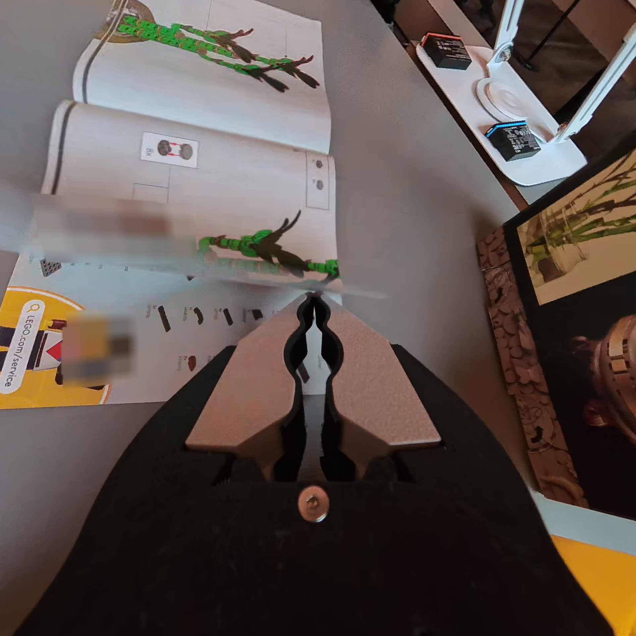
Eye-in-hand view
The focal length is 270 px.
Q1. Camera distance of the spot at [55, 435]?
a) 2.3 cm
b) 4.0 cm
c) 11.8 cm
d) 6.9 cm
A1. c) 11.8 cm

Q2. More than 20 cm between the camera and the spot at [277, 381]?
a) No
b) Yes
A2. a) No

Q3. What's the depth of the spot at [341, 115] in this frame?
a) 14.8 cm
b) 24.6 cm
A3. b) 24.6 cm

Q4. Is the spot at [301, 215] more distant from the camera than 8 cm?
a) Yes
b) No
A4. a) Yes

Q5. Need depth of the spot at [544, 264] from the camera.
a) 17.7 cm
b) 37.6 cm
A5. a) 17.7 cm

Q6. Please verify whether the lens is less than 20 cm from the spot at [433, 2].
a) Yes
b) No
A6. b) No

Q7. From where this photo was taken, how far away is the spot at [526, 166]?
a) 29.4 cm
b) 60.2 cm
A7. a) 29.4 cm

